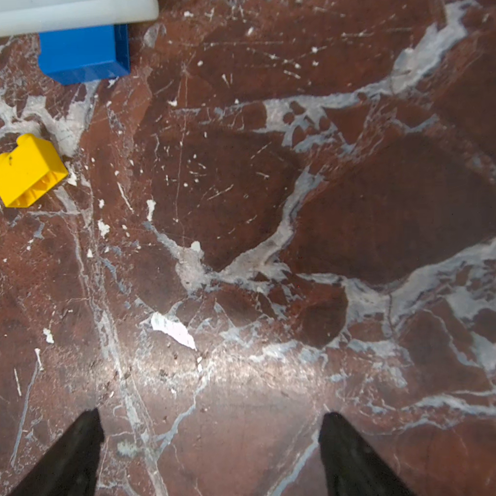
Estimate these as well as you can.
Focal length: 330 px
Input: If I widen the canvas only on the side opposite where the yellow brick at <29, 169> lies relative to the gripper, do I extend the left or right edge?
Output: right
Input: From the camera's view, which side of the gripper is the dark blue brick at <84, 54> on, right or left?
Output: left
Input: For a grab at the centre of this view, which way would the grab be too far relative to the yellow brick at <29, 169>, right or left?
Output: right
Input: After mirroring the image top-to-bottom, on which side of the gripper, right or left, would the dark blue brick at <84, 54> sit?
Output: left
